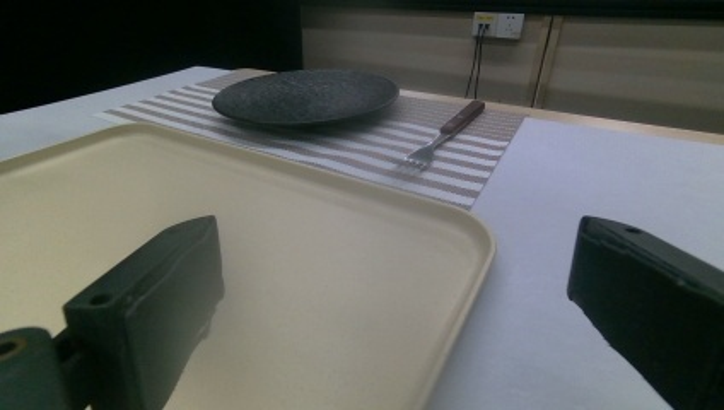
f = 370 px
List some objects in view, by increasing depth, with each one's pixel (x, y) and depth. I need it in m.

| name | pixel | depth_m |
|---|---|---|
| beige tray | [344, 292] | 0.186 |
| fork with brown handle | [420, 158] | 0.319 |
| striped placemat | [374, 149] | 0.337 |
| dark gray plate | [297, 98] | 0.450 |
| white power outlet | [506, 26] | 1.331 |

